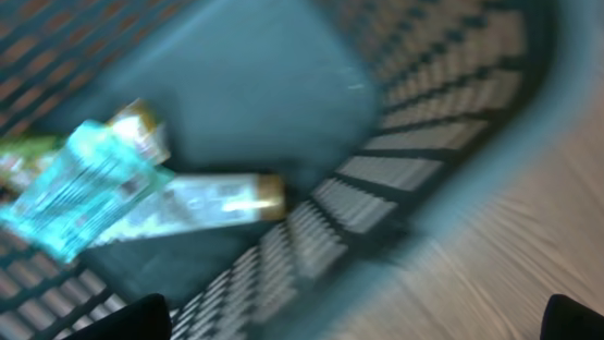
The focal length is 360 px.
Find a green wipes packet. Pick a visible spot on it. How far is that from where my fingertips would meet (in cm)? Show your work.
Where the fingertips would meet: pixel (346, 314), depth ≈ 9.5 cm
Green wipes packet: pixel (100, 178), depth ≈ 31.3 cm
Forward = object depth - fingertip depth = 31.3 - 9.5 = 21.8 cm
Right of the fingertips ≈ -22.2 cm
Down from the fingertips ≈ -4.4 cm
Straight-line distance = √(forward² + right² + down²) = √(21.8² + (-22.2)² + (-4.4)²) = 31.4 cm
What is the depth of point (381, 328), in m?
0.45
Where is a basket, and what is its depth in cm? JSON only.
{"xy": [385, 95], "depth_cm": 39.5}
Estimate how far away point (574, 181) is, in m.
0.49
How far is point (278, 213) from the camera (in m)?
0.36
